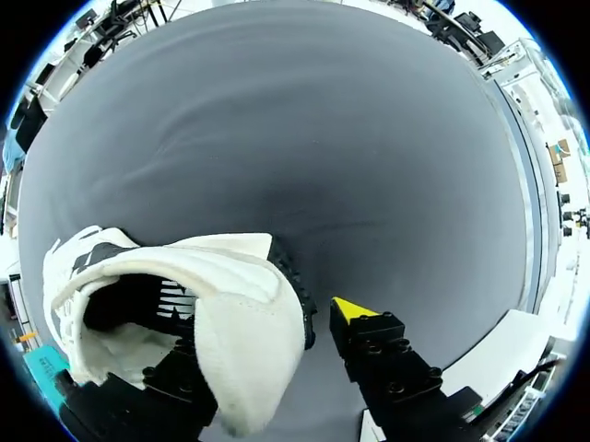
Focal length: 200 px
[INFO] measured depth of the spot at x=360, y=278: 15 centimetres
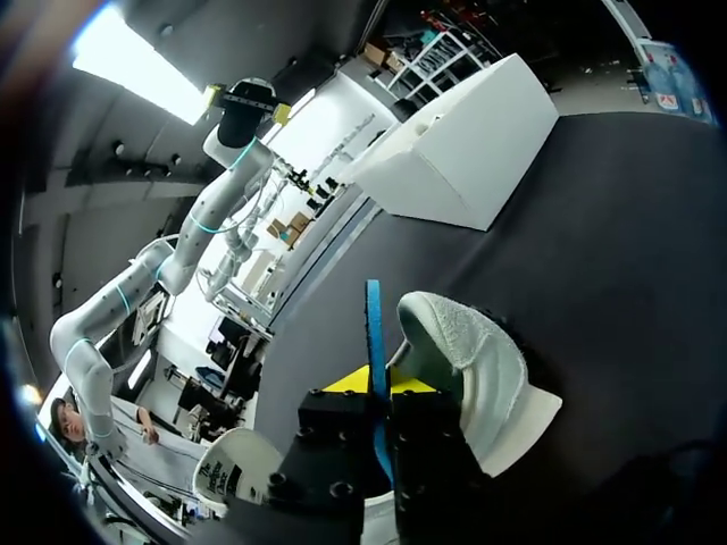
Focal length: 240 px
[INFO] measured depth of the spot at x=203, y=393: 293 centimetres
